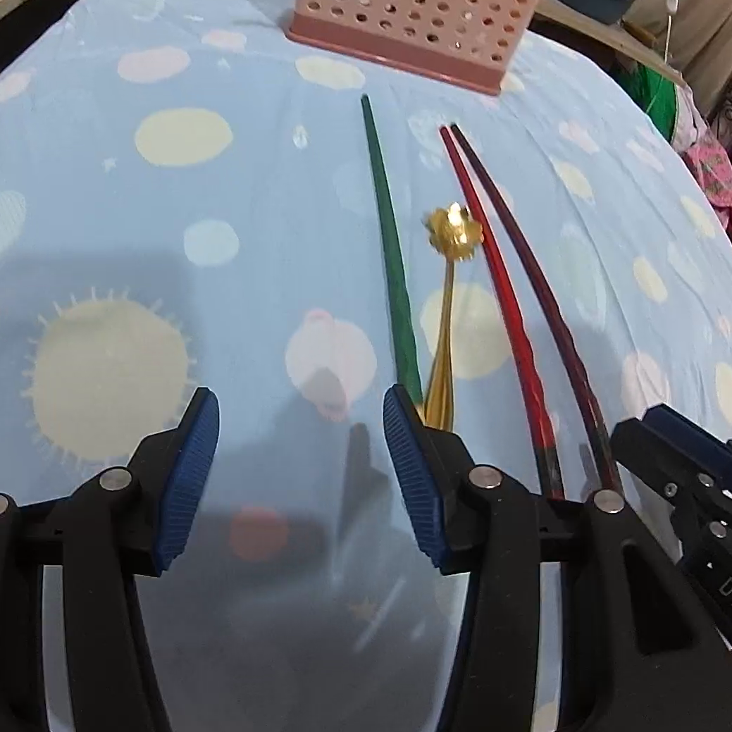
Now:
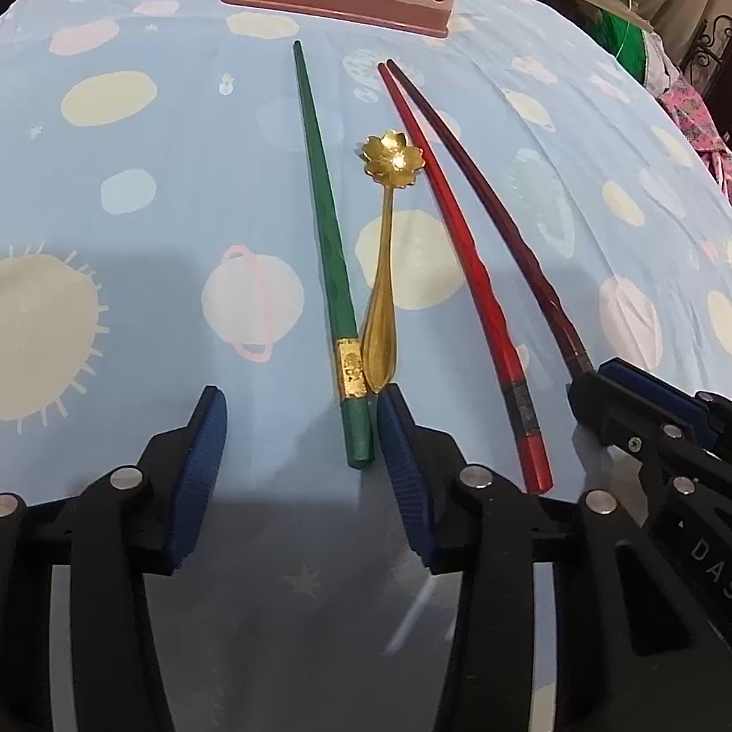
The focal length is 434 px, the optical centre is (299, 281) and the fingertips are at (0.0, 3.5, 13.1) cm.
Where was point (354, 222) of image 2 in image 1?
[419, 294]
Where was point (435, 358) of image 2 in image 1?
[482, 422]
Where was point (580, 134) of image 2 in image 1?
[618, 207]
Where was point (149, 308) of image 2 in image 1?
[237, 364]
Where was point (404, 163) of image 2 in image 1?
[466, 239]
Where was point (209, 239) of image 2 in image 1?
[291, 300]
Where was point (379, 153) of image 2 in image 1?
[444, 226]
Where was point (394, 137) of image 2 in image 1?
[459, 212]
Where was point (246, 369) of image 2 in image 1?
[323, 425]
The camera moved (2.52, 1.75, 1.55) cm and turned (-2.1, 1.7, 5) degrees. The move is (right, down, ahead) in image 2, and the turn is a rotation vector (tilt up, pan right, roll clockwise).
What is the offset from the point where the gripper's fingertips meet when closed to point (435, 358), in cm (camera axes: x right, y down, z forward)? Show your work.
Same point in image 1: (482, 422)
Lens distortion: too large to triangulate
Depth: about 14.0 cm
Right of the camera: about 4.6 cm
Down from the camera: about 2.6 cm
Offset = (right, down, depth) - fingertips = (4.6, 2.6, 14.0) - (0.0, 3.5, 13.1) = (4.6, -0.9, 0.9) cm
Would closing now pinch that exact spot? maybe
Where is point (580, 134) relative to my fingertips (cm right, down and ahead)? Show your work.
Same point in image 1: (618, 207)
Lens distortion: too large to triangulate
Depth: about 23.8 cm
Right of the camera: about 19.2 cm
Down from the camera: about -10.1 cm
Offset = (right, down, depth) - fingertips = (19.2, -10.1, 23.8) - (0.0, 3.5, 13.1) = (19.2, -13.6, 10.7) cm
Would closing now pinch that exact spot? no
